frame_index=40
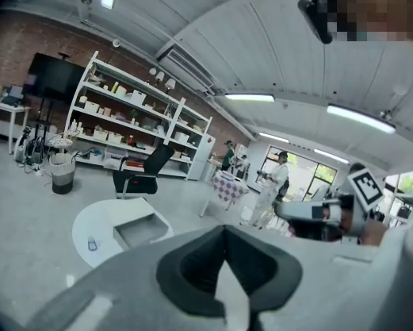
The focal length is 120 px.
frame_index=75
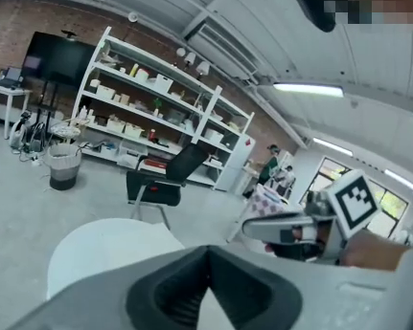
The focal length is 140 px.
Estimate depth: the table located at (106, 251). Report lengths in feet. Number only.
1.0
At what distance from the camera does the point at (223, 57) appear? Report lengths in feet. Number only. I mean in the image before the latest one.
5.9
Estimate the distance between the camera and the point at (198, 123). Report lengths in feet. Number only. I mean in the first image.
12.1
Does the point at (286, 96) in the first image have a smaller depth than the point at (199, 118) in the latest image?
Yes
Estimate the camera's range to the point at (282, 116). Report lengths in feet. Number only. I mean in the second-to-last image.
9.8
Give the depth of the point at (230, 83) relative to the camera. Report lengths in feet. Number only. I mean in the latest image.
10.4
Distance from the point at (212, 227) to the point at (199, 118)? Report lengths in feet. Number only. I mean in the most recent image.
7.1
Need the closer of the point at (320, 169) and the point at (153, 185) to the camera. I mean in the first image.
point at (153, 185)
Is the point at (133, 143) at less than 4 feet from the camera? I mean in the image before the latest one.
No
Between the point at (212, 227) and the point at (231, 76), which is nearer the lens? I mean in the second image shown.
point at (212, 227)
